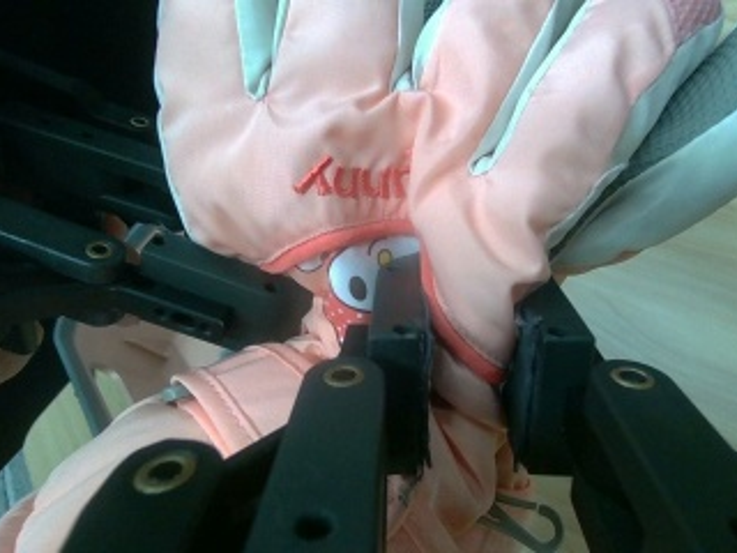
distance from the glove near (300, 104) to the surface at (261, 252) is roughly 30 mm
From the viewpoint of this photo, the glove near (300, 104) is 89 mm away.
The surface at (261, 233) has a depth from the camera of 99 mm.
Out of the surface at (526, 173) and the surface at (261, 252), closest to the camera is the surface at (526, 173).
